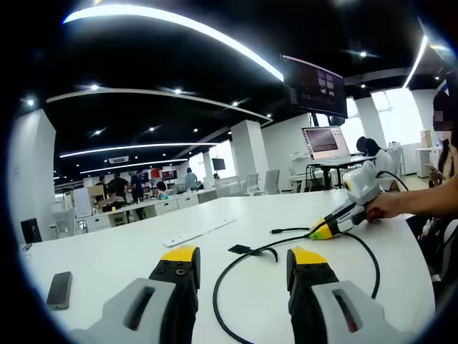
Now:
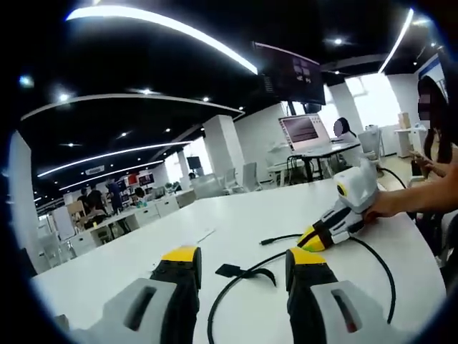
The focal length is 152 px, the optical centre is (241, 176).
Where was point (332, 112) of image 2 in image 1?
[357, 126]
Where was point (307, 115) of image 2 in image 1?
[329, 127]
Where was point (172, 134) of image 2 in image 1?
[199, 134]
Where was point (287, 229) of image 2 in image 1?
[296, 224]
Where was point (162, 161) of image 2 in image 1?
[187, 160]
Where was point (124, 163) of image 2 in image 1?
[148, 157]
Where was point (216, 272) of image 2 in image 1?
[229, 250]
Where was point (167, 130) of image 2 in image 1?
[195, 130]
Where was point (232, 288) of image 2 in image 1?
[239, 263]
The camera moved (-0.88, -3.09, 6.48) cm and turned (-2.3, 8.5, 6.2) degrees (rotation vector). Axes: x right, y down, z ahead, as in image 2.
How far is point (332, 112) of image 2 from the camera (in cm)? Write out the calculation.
Same point in image 1: (357, 126)
Lens distortion: too large to triangulate
Depth ≈ 366.5 cm
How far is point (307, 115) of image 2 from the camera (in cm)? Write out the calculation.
Same point in image 1: (329, 127)
Lens distortion: too large to triangulate
Depth ≈ 87.3 cm
